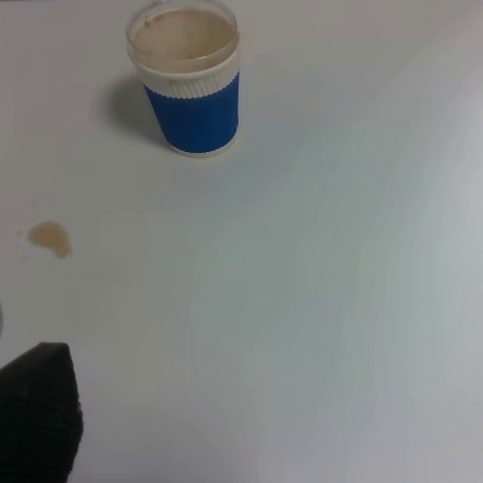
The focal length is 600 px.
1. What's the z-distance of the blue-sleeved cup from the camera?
39.7 cm
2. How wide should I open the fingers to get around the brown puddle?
1.8 cm
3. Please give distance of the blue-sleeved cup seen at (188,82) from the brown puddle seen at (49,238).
14.0 cm
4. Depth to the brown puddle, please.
41.0 cm
